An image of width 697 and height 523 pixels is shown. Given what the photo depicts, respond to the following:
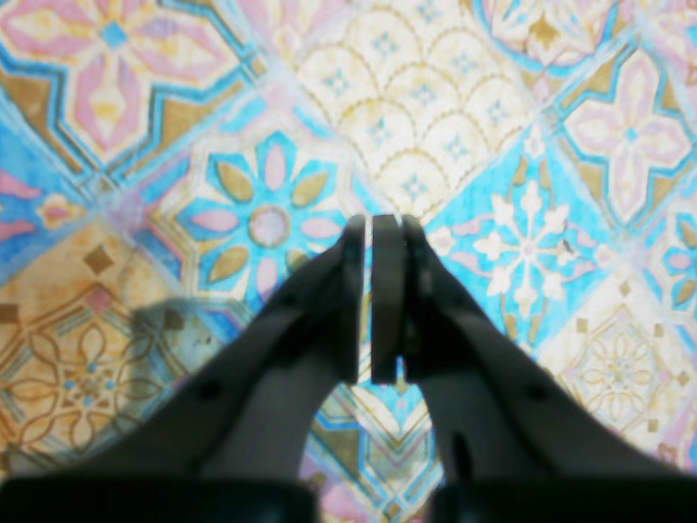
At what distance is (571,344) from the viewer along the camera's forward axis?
19.2 cm

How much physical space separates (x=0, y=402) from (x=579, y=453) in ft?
0.599

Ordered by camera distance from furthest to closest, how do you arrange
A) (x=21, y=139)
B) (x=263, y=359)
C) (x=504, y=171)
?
1. (x=504, y=171)
2. (x=21, y=139)
3. (x=263, y=359)

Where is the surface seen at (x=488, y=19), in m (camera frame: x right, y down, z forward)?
(0.067, -0.115, 0.183)

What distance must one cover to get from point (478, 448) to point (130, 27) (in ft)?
0.594

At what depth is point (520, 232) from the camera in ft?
0.612

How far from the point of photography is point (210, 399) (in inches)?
2.51

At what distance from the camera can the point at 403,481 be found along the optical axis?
0.571 ft

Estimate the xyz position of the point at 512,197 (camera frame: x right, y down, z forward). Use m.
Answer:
(0.080, -0.031, 0.186)

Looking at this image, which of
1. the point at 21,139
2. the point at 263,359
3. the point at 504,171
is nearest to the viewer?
the point at 263,359

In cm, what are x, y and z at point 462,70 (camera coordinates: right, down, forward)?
(5.4, -8.9, 18.1)

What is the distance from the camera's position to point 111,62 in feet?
0.502

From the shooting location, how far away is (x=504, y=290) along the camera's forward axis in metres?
0.185

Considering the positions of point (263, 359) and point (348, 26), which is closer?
point (263, 359)

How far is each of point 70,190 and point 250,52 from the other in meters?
0.085

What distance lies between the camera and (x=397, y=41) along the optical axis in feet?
0.573

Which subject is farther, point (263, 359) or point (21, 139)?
point (21, 139)

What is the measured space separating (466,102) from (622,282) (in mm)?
126

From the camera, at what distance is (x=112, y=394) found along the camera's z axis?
15.3 cm

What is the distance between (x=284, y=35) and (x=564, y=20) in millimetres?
142

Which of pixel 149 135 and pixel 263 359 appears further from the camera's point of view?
pixel 149 135

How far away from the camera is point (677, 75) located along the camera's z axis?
20.6cm

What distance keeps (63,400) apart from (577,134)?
252 mm
